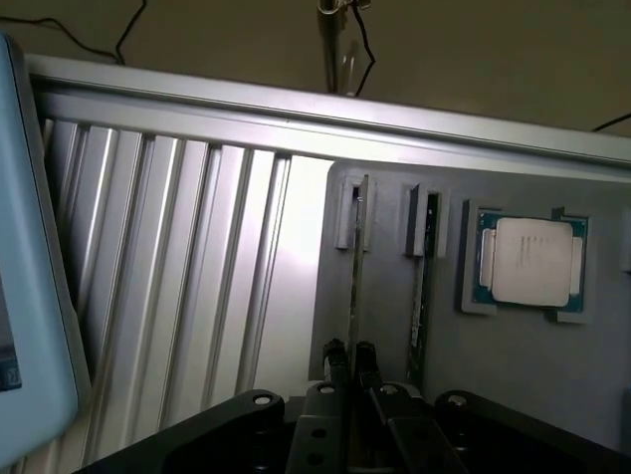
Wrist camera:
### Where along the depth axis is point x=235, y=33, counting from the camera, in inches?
43.4

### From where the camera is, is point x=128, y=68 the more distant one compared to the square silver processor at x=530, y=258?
Yep.

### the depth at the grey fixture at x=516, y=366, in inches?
7.9

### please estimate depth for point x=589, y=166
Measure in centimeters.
21.6

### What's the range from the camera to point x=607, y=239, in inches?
7.9

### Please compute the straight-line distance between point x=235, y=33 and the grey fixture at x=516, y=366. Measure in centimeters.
115.6

